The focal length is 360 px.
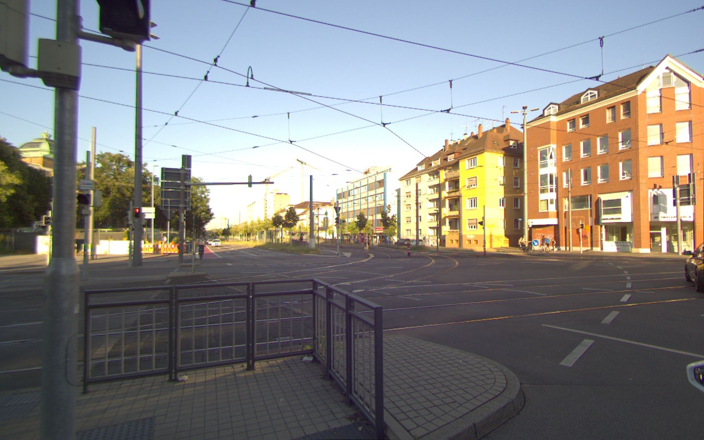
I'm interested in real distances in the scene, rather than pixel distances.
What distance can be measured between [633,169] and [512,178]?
70.4 feet

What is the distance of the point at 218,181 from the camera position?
2536 centimetres

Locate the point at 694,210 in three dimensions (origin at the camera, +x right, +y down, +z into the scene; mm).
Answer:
(34295, -1178, 36442)

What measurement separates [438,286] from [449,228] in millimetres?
55506

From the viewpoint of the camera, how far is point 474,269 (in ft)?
52.7

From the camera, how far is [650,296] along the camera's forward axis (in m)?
9.13

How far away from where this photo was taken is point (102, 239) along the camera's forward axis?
38.3m

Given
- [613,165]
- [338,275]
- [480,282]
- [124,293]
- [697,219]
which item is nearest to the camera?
[124,293]

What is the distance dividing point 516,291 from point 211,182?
70.8ft

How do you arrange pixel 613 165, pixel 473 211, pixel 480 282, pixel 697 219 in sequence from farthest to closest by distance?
1. pixel 473 211
2. pixel 613 165
3. pixel 697 219
4. pixel 480 282

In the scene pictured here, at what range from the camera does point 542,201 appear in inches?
1892

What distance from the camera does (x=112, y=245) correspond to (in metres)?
38.6

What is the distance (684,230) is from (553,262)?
3612cm

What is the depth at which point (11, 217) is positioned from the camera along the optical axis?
6011 cm

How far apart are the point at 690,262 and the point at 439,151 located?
67434 mm

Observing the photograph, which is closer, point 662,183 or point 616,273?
point 616,273

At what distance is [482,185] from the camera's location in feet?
188

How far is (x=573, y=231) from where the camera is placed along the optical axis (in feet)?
147

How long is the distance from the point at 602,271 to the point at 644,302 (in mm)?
7780

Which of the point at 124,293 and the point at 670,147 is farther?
the point at 670,147

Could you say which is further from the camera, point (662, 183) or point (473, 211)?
point (473, 211)

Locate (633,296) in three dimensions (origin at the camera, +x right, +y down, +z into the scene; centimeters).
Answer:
(701, 180, 909)

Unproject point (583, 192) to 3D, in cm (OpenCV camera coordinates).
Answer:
(2778, -349, 4383)
